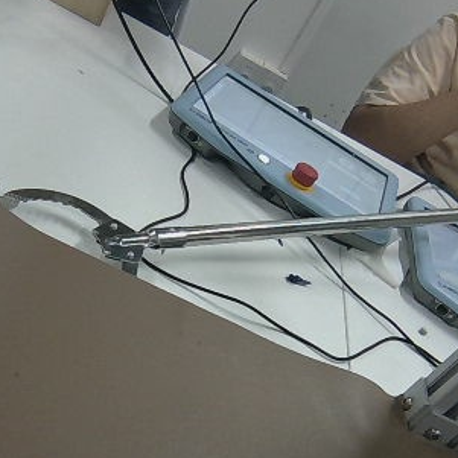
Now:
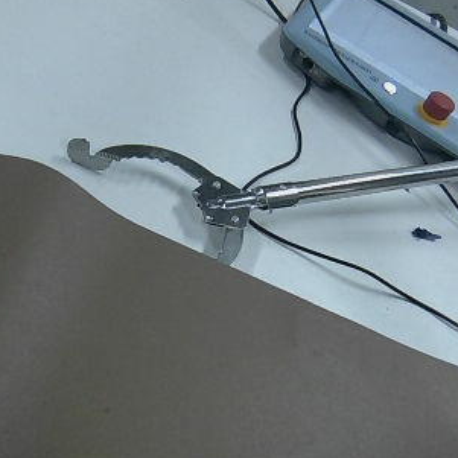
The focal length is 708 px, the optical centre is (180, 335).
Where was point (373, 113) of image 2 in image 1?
[250, 179]
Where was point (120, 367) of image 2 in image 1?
[30, 342]
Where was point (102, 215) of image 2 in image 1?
[13, 223]
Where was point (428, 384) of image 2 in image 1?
[296, 374]
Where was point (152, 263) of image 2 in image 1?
[58, 265]
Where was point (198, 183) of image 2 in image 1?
[97, 223]
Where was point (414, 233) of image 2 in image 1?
[288, 279]
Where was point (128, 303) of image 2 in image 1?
[37, 293]
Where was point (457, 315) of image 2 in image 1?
[327, 346]
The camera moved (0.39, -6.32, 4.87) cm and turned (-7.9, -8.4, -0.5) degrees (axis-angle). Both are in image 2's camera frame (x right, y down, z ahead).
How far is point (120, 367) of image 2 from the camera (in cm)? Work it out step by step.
Same point in image 1: (30, 342)
Lens distortion: small
With the camera's turn undone = (30, 342) rotated by (7.9, 8.4, 0.5) degrees = (136, 244)
Shift in y = 244 − 367 = -123 px
Pixels from centre = 244 − 335 = -91 px
Depth = (focal length × move down − pixels from centre × move ahead) / shift = (708 × (-6.32) − (-91) × 4.87) / (-123) = (-4474.56 − (-443.17)) / (-123) = -4031.39 / (-123) = 32.8 cm
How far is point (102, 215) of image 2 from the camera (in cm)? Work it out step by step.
Same point in image 1: (13, 223)
Lens distortion: small
With the camera's turn undone = (13, 223) rotated by (7.9, 8.4, 0.5) degrees = (118, 123)
Shift in y = 123 − 215 = -92 px
Pixels from centre = 123 − 335 = -212 px
Depth = (focal length × move down − pixels from centre × move ahead) / shift = (708 × (-6.32) − (-212) × 4.87) / (-92) = (-4474.56 − (-1032.44)) / (-92) = -3442.12 / (-92) = 37.4 cm
